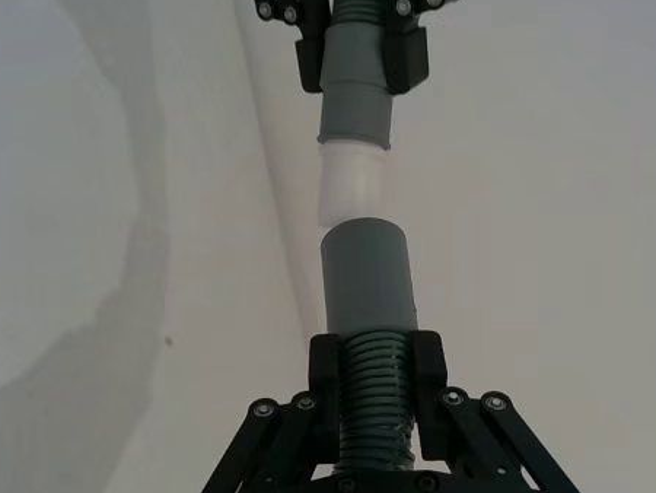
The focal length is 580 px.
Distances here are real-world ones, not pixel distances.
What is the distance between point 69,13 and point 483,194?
28.0 cm

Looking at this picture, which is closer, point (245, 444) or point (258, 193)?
point (245, 444)

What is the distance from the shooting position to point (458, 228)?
1.381 ft

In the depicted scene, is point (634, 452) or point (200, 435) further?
point (634, 452)

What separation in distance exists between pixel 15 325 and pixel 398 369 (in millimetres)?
141

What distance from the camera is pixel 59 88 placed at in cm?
25.1

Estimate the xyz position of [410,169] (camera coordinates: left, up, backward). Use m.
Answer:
(-0.063, 0.058, -0.443)

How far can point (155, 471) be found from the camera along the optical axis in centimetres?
24.2

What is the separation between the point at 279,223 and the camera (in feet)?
1.242

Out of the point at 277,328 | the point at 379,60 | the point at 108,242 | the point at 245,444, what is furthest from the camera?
the point at 277,328

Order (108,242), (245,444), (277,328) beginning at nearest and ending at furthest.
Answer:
1. (245,444)
2. (108,242)
3. (277,328)

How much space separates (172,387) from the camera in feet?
0.862

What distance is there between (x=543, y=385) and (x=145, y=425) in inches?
10.90

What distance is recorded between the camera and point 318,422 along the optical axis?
0.149 m

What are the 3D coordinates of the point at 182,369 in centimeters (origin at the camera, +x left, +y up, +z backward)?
(6.9, -5.9, -27.1)

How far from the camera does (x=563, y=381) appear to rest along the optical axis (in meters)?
0.390

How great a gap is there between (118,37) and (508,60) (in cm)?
26.6

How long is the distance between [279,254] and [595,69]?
0.824 feet

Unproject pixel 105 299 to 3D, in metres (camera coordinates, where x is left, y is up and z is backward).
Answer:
(0.093, -0.023, -0.243)

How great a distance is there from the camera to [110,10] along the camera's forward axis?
0.292 meters

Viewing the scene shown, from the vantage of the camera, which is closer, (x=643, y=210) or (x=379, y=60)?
(x=379, y=60)

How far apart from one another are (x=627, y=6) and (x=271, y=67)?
252mm

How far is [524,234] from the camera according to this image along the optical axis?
1.311 feet
